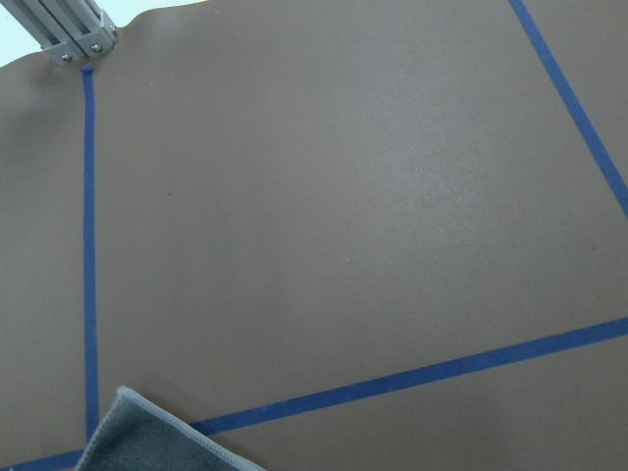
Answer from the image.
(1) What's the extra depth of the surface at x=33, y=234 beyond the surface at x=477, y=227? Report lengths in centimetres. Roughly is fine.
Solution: Roughly 7 centimeters.
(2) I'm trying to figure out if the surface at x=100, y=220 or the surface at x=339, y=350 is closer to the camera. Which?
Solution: The surface at x=339, y=350.
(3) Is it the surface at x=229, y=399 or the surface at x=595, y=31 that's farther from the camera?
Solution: The surface at x=595, y=31.
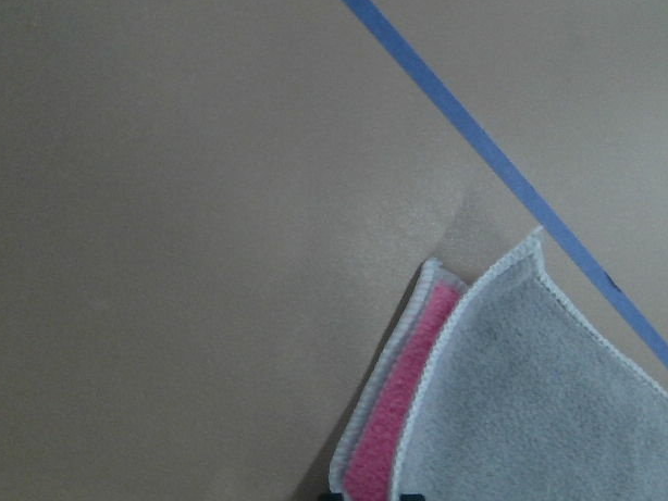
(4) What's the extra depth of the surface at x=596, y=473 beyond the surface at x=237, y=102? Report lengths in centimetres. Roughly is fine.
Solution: Roughly 5 centimeters.
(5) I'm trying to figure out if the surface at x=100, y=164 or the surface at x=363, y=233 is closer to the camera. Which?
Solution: The surface at x=100, y=164.
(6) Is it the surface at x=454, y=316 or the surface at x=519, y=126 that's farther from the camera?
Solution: The surface at x=519, y=126.
